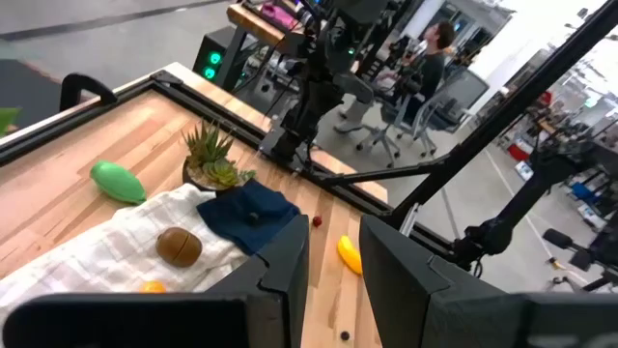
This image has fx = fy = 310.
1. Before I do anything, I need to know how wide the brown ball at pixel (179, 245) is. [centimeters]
6.5 centimeters wide.
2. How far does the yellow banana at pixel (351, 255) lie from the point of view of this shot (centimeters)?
I'd say 68.6 centimeters.
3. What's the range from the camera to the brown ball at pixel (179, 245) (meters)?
0.463 meters from the camera.
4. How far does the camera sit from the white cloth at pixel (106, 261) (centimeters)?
The white cloth at pixel (106, 261) sits about 41.8 centimeters away.
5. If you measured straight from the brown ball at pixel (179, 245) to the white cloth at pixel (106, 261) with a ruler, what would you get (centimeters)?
I get 9.2 centimeters.
